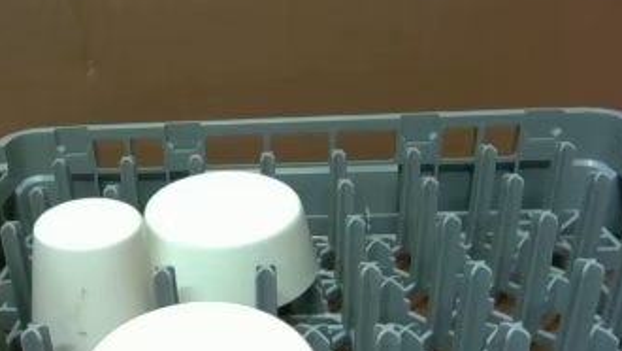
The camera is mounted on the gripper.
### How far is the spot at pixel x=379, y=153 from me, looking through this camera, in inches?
20.8 inches

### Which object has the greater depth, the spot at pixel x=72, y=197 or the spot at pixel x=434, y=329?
the spot at pixel x=72, y=197

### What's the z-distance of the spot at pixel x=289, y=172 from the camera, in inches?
19.6 inches

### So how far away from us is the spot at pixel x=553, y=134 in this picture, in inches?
19.9 inches

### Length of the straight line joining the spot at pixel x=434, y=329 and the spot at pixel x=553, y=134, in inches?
7.9 inches

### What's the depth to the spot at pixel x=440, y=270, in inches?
14.7 inches

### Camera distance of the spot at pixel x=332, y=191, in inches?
19.1 inches

